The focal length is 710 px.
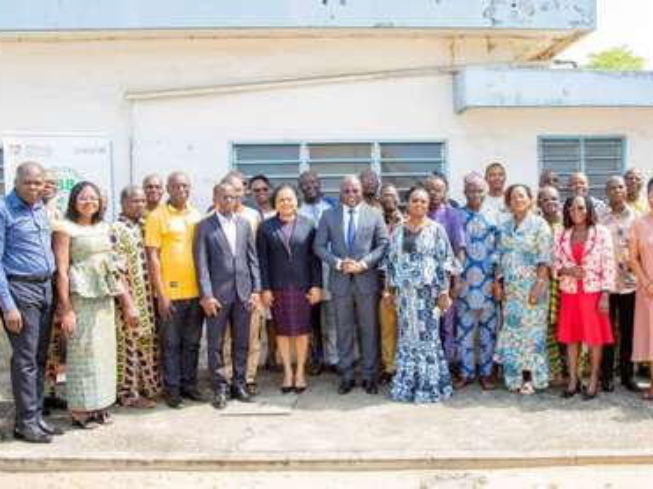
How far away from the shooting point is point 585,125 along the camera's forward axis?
697 centimetres

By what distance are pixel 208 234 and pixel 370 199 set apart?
57.6 inches

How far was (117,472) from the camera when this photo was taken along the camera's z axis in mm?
4533

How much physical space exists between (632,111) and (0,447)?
20.5 ft

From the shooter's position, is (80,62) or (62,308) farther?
(80,62)

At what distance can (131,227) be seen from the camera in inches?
213

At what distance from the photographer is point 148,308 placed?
18.1ft

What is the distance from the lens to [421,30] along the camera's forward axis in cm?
682

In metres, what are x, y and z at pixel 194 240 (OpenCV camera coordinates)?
(-0.97, -0.03, 5.39)

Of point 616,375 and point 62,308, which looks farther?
point 616,375

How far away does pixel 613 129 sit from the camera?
23.0 feet

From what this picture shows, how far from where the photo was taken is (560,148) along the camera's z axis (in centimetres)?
702

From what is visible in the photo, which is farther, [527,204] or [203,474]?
[527,204]

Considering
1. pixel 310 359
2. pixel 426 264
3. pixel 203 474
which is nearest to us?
pixel 203 474

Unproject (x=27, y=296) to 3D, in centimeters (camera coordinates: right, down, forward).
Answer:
(-190, 33, 477)

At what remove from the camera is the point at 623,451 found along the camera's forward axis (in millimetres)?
4231

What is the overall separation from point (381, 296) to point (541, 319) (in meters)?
1.27

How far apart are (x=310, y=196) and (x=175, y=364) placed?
1771mm

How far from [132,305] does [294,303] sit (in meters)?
1.19

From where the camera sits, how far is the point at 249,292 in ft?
18.0

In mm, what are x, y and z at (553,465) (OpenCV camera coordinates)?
(1391, 1358, 4226)

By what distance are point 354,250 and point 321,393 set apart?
1.21m

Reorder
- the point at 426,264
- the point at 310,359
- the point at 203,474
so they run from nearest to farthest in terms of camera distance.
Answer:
the point at 203,474 → the point at 426,264 → the point at 310,359
